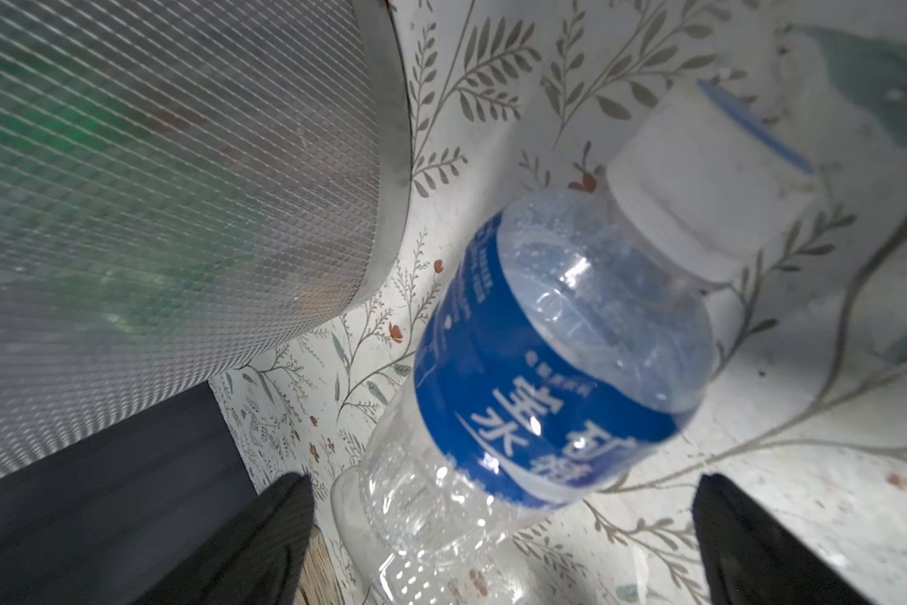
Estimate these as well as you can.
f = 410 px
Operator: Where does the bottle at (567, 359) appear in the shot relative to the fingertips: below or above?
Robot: above
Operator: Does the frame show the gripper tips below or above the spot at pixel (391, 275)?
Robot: below
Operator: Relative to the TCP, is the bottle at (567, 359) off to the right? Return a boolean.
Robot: true
